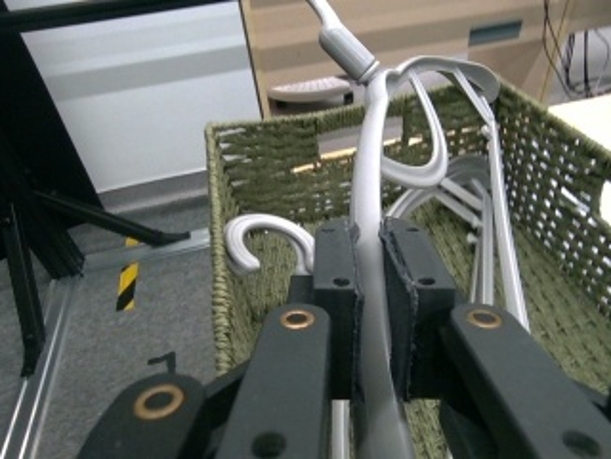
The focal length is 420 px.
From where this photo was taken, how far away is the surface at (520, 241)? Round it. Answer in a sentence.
The estimated depth of the surface at (520, 241) from the camera is 0.36 m.
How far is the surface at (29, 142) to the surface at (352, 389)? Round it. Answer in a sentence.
As the crow flies, the surface at (29, 142) to the surface at (352, 389) is 1.29 m.
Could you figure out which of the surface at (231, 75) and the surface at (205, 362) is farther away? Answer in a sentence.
Comparing the surface at (231, 75) with the surface at (205, 362), the object at greater depth is the surface at (231, 75).
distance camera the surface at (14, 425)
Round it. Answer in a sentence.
The surface at (14, 425) sits 0.99 m from the camera.
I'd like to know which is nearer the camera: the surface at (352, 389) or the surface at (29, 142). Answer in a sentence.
Comparing the surface at (352, 389) with the surface at (29, 142), the nearer to the camera is the surface at (352, 389).
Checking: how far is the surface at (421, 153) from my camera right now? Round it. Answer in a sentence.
Seen from the camera, the surface at (421, 153) lies at a depth of 0.39 m.
